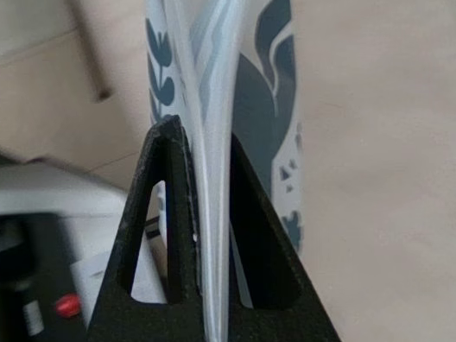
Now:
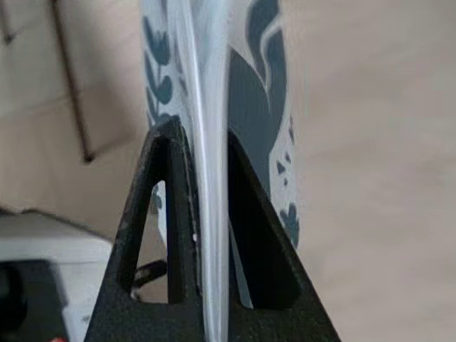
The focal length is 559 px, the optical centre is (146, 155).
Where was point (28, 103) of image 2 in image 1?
[38, 36]
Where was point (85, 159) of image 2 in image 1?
[99, 96]
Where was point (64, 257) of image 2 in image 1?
[75, 210]
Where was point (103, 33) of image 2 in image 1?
[87, 14]
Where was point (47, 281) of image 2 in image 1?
[58, 234]
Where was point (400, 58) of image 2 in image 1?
out of view
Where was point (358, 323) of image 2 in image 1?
out of view
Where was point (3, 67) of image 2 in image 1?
out of view
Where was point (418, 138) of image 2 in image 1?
out of view
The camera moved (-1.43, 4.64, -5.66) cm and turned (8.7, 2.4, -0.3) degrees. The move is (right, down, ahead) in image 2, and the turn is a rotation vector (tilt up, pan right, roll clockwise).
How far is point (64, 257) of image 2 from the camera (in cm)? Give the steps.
Match in image 1: (75, 210)
Lens distortion: small
Without the rotation = (75, 210) rotated by (-8.7, -2.4, 0.3) degrees = (48, 298)
Parallax in y = 298 - 257 = 41 px
Pixels from centre = 298 - 155 = 143 px
Depth = (focal length * move down - pixels from centre * move ahead) / parallax = (559 * 4.64 - 143 * (-5.66)) / 41 = (2593.76 - (-809.38)) / 41 = 3403.14 / 41 = 83.0 cm
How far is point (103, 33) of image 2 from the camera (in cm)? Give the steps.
Match in image 1: (87, 14)
Lens distortion: small
Without the rotation = (87, 14) rotated by (-8.7, -2.4, 0.3) degrees = (66, 101)
Parallax in y = 101 - 33 = 68 px
Pixels from centre = 101 - 155 = -54 px
Depth = (focal length * move down - pixels from centre * move ahead) / parallax = (559 * 4.64 - (-54) * (-5.66)) / 68 = (2593.76 - 305.64) / 68 = 2288.12 / 68 = 33.6 cm
